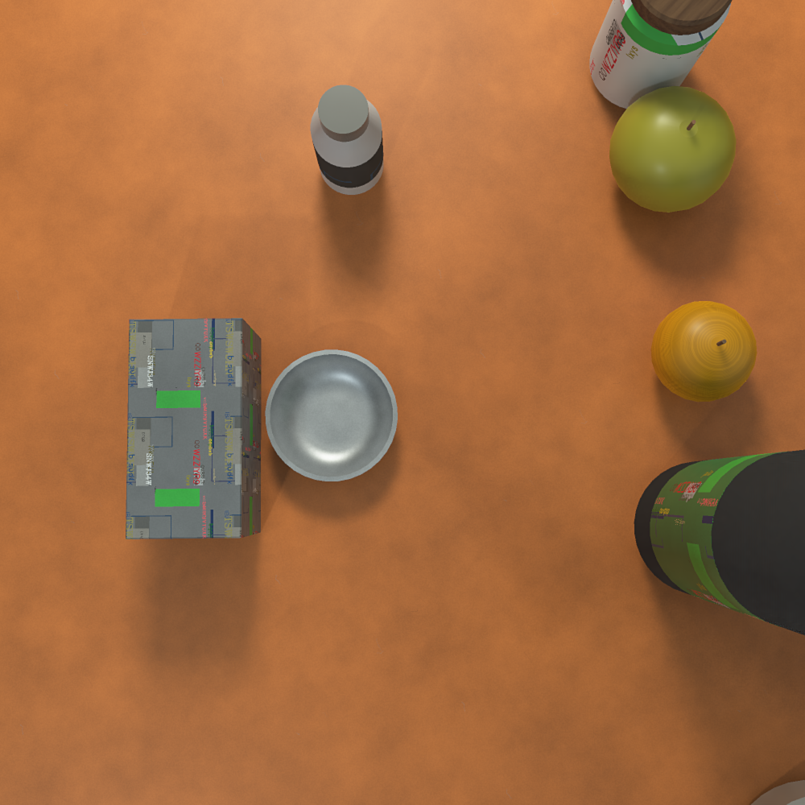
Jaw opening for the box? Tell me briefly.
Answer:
The box: about 8.6 centimetres.
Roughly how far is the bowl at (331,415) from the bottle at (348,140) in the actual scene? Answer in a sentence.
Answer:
It comes to 17.8 centimetres.
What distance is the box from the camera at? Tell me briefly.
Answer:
Roughly 54.6 centimetres from the viewpoint.
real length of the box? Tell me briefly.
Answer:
12.9 centimetres end to end.
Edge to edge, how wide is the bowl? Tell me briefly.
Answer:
Close to 8.5 centimetres.
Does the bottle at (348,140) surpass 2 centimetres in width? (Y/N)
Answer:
Y
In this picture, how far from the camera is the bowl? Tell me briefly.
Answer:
62.0 centimetres.
